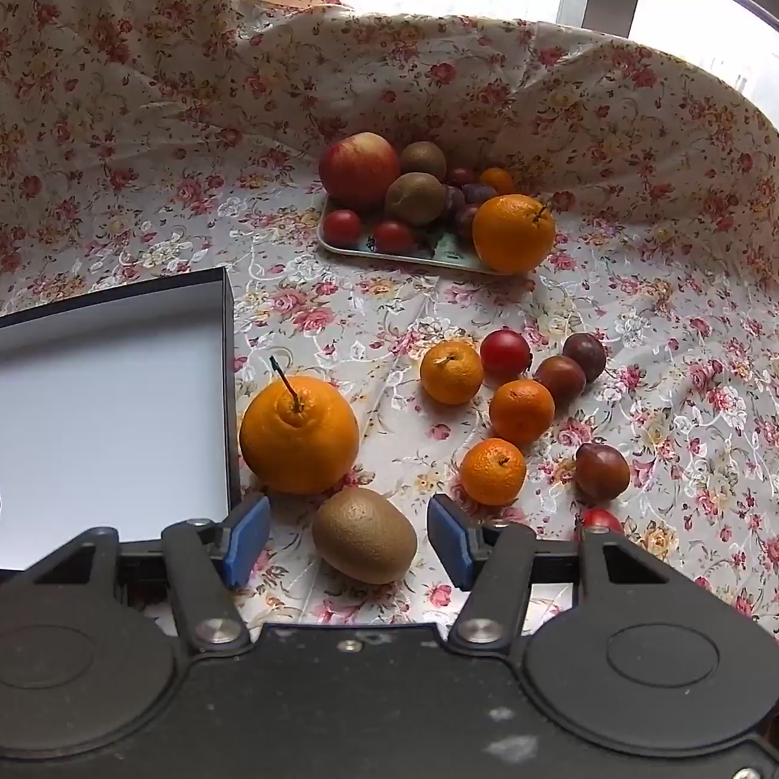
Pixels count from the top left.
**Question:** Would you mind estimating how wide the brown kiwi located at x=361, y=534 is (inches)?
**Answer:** 2.1 in

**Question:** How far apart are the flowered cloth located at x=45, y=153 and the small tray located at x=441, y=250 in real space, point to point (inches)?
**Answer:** 16.7 in

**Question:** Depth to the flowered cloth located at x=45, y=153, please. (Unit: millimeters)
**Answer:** 338 mm

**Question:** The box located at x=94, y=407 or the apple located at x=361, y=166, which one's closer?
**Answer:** the box

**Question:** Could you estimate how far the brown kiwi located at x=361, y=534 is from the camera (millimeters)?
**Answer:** 210 mm

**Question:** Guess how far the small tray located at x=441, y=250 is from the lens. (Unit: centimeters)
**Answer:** 37.5 cm

